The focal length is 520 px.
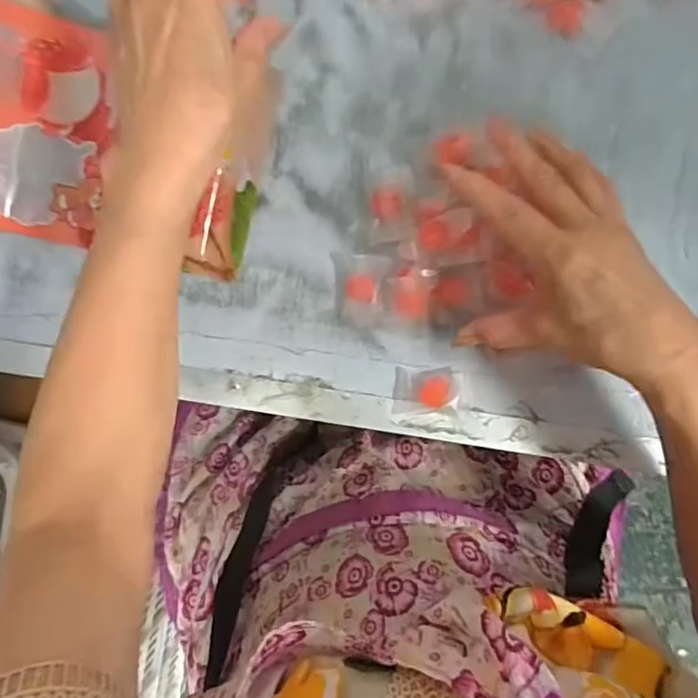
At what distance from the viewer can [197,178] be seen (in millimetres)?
269

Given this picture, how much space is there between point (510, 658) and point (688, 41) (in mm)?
391

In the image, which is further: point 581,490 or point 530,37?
point 581,490

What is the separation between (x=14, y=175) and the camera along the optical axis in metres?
0.39

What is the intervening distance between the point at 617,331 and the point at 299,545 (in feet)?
0.86

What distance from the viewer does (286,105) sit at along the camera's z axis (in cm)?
37.5

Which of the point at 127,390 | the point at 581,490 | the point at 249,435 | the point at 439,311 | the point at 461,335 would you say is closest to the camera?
the point at 127,390

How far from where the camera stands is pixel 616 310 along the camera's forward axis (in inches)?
10.86

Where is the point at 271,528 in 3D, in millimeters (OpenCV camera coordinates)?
(-64, 148, 432)

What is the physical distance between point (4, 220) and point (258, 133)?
0.661ft

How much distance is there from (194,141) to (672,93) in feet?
1.03

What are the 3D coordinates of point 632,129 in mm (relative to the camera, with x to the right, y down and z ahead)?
(193, -150, 357)

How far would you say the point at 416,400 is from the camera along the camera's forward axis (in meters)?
0.37

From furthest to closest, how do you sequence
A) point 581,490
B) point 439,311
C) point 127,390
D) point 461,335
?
point 581,490, point 439,311, point 461,335, point 127,390

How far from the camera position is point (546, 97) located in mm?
357

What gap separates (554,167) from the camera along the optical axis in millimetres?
305

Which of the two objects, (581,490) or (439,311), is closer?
(439,311)

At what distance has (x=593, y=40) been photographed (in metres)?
0.35

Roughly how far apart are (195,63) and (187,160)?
4.7 centimetres

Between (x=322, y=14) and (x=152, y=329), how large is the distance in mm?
260

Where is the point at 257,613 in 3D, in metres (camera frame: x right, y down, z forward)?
(-0.064, 0.186, 0.369)

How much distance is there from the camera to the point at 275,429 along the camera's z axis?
1.697 ft

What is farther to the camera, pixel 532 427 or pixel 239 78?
pixel 532 427
